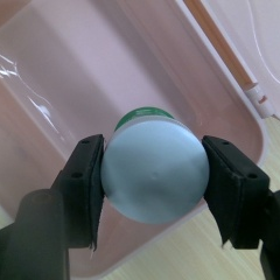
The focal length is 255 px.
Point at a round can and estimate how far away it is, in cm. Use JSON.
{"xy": [152, 171], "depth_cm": 8.8}
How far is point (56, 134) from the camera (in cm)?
27.5
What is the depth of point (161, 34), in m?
0.252
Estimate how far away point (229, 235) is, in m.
0.079
